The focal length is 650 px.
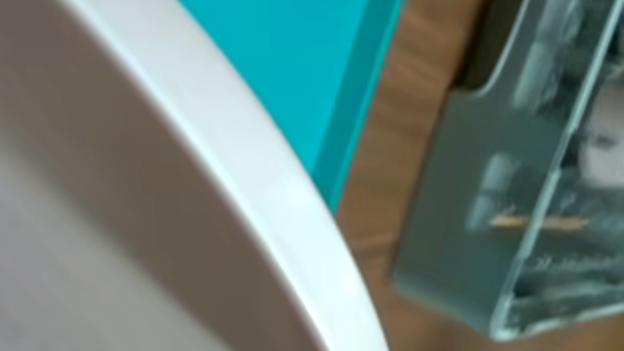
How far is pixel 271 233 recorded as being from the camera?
2.53 inches

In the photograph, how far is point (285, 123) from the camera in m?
0.397

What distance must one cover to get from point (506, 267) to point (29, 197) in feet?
1.309

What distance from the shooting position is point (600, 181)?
57.9 cm

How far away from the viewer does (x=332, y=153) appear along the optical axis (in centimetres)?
42.2

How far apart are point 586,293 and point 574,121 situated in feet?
0.838

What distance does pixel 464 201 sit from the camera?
0.482m

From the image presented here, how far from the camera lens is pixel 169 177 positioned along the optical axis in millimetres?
85

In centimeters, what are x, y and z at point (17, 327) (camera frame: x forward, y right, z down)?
(12.7, -5.4, 2.9)

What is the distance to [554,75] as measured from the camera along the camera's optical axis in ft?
1.461

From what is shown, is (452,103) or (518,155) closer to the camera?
(518,155)

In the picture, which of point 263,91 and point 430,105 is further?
point 430,105

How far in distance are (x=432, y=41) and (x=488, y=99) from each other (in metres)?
0.060

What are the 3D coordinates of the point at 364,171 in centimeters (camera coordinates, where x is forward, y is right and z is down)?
(46.1, 3.8, -0.2)

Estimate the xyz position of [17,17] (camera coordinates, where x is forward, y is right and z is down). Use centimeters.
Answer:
(8.1, -3.3, -1.8)

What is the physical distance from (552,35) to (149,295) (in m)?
0.413

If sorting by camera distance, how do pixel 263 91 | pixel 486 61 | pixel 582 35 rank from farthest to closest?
pixel 486 61 > pixel 582 35 > pixel 263 91

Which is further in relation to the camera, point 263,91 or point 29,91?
point 263,91

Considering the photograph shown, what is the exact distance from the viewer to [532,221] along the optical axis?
0.446 meters

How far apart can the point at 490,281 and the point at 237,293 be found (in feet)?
1.315

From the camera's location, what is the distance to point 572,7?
1.460ft

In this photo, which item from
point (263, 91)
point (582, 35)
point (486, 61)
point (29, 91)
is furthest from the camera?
point (486, 61)

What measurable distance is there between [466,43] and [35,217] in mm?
424
